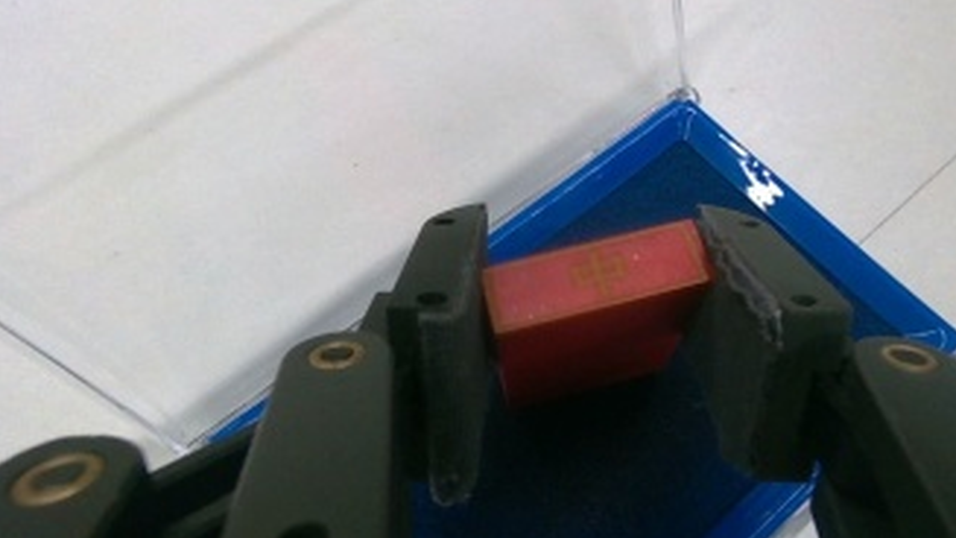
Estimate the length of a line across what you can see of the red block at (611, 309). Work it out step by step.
True span ~ 3.0 cm
Edges: (496, 337), (709, 286)
Apparent span = sqrt((709 - 496)**2 + (337 - 286)**2) = 219 px
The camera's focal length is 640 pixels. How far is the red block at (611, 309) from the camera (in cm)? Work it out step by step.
Depth = focal length * true span / apparent span = 640 * 3.0 / 219 = 8.8 cm
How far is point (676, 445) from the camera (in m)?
0.123
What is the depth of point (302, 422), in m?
0.062
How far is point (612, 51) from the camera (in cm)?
17.9
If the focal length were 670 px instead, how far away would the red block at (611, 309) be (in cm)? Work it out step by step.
Depth = focal length * true span / apparent span = 670 * 3.0 / 219 = 9.2 cm
